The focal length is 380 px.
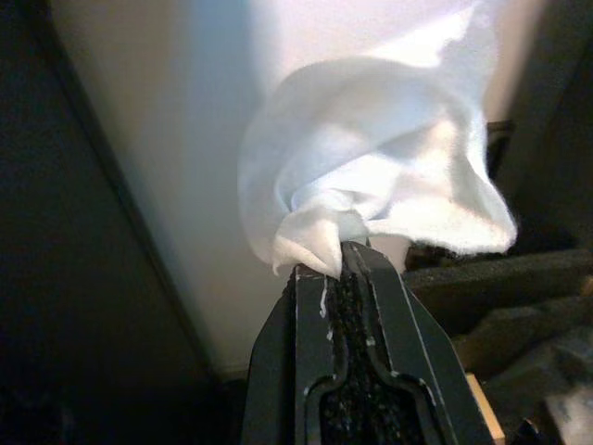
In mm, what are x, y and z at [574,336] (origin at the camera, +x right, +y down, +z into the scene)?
(327, 133, 443)

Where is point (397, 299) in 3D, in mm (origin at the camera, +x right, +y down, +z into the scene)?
(19, 15, 72)

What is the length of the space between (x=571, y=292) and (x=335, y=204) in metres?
0.48

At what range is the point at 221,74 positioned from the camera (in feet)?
1.23

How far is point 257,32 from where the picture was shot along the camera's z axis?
0.36 meters

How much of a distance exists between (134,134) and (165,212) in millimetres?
115

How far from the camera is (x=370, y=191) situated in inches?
4.26

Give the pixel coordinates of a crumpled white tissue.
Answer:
(371,177)

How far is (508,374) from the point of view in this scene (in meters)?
0.46

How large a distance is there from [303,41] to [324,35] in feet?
0.07

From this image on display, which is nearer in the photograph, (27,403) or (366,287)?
(366,287)

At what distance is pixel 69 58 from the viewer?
0.34 m

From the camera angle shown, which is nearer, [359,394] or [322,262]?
[359,394]

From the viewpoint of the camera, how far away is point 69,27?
32.0 cm

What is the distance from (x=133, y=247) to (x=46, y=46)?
0.21 meters

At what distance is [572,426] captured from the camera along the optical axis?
43.3cm

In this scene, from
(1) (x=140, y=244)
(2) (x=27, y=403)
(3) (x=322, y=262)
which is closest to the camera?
(3) (x=322, y=262)

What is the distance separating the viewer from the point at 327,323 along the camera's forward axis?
7.0 centimetres
